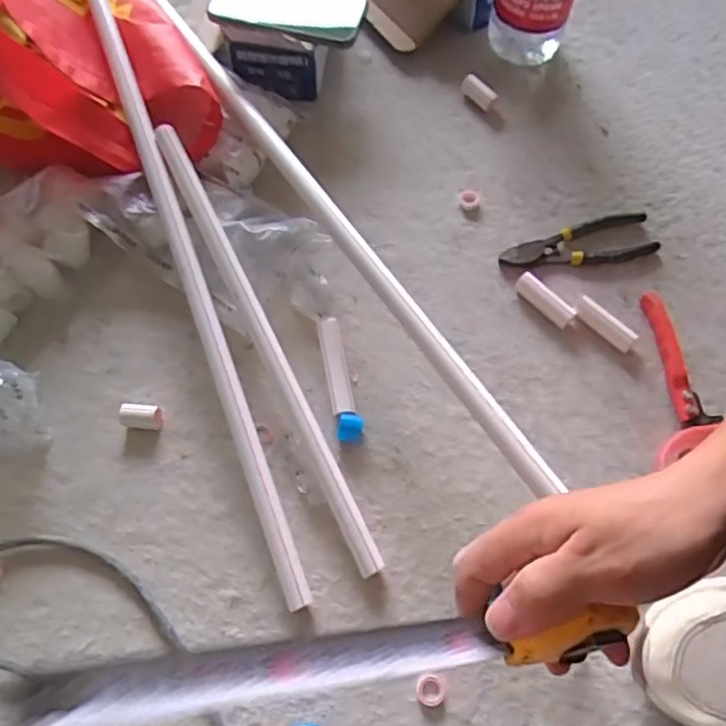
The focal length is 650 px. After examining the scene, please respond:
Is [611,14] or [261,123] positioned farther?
[611,14]

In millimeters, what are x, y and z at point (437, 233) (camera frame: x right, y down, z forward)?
(77, -135, 676)

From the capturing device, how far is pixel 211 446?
577mm

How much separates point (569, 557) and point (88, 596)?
400 mm

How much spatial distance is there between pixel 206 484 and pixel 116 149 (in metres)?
0.340

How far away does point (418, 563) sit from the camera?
21.05 inches

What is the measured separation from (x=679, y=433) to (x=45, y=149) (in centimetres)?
67.6

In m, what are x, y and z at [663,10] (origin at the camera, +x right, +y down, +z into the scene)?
(0.378, -0.442, 0.816)

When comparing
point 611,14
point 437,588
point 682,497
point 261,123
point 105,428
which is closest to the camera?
point 682,497

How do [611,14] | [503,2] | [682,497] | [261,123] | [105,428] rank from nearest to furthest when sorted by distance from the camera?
[682,497] < [105,428] < [261,123] < [503,2] < [611,14]

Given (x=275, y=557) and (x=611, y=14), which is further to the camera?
(x=611, y=14)

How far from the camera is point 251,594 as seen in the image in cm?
52.7

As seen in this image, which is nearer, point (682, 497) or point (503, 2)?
point (682, 497)

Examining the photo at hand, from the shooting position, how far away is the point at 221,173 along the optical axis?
0.660 metres

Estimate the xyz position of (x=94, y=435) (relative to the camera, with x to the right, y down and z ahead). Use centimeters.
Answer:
(-24.1, 6.5, 58.3)

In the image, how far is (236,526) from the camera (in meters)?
0.548

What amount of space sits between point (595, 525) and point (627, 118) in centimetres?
58.6

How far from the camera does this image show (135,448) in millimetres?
580

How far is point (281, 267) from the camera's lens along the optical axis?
64.4 centimetres

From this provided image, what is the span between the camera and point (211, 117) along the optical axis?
2.142 feet

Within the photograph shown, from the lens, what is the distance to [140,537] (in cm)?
54.5

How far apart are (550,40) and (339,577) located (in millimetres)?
635

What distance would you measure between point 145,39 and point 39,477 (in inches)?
17.56
